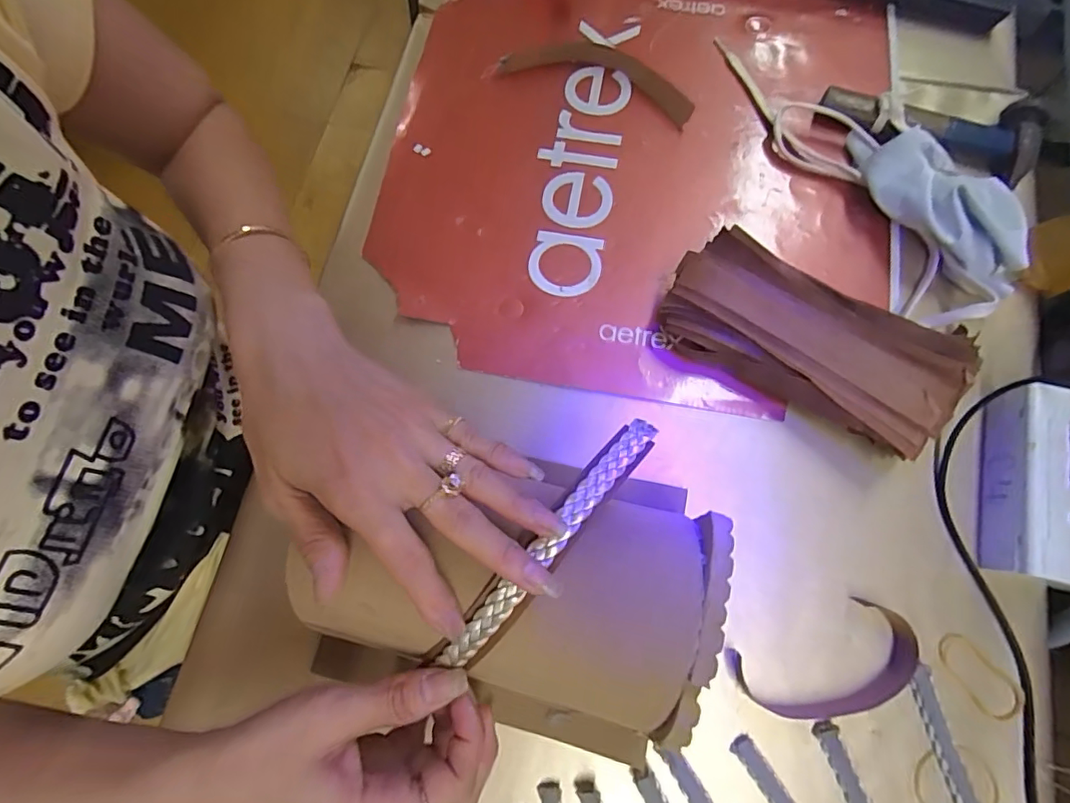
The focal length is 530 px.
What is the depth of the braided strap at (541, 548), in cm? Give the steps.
Edge pixels: (646, 424), (444, 667)
Actual span ≈ 15.0 cm
Apparent span = √((646 − 444)² + (667 − 424)²) = 316 px
Depth = focal length × actual span ÷ apparent span = 530 × 15.0 ÷ 316 = 25.2 cm
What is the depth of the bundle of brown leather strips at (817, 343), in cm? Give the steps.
Edge pixels: (675, 271), (957, 405)
Actual span ≈ 21.0 cm
Apparent span = √((957 − 675)² + (405 − 271)²) = 312 px
Depth = focal length × actual span ÷ apparent span = 530 × 21.0 ÷ 312 = 35.7 cm
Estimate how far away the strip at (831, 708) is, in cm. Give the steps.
Edge pixels: (743, 692), (910, 625)
Actual span ≈ 10.9 cm
Apparent span = √((910 − 743)² + (692 − 625)²) = 180 px
Depth = focal length × actual span ÷ apparent span = 530 × 10.9 ÷ 180 = 32.1 cm
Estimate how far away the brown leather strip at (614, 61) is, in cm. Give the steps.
Edge pixels: (503, 58), (692, 113)
Actual span ≈ 16.8 cm
Apparent span = √((692 − 503)² + (113 − 58)²) = 197 px
Depth = focal length × actual span ÷ apparent span = 530 × 16.8 ÷ 197 = 45.2 cm
